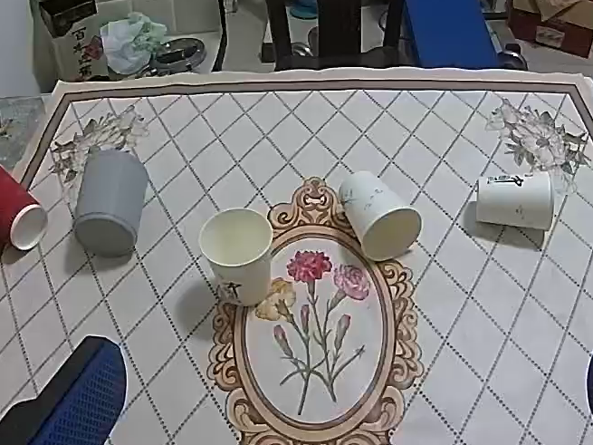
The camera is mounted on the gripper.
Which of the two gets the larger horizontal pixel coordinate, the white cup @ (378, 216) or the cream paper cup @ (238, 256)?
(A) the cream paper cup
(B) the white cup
(B) the white cup
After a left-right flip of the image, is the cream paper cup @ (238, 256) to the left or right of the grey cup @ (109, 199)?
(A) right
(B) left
(B) left
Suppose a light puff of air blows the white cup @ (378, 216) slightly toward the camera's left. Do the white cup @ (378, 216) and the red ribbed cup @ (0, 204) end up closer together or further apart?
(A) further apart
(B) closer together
(B) closer together
